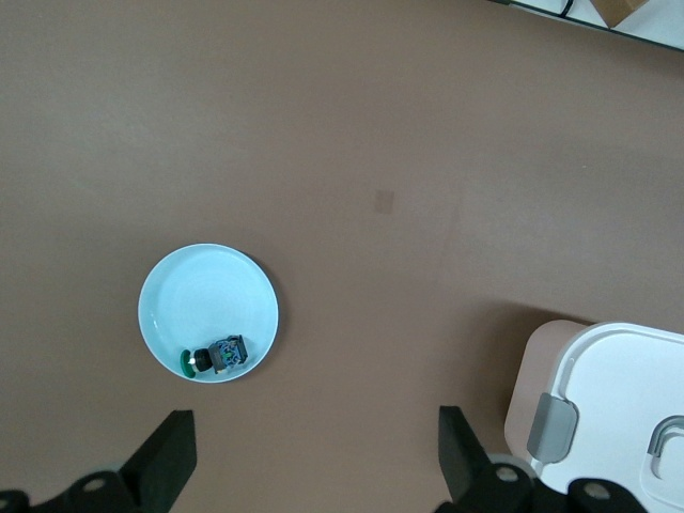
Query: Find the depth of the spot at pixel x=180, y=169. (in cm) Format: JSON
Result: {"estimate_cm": 54.5}
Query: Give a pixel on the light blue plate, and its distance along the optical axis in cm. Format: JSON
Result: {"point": [204, 289], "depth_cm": 55.5}
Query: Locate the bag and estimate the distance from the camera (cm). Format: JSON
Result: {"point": null, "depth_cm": null}
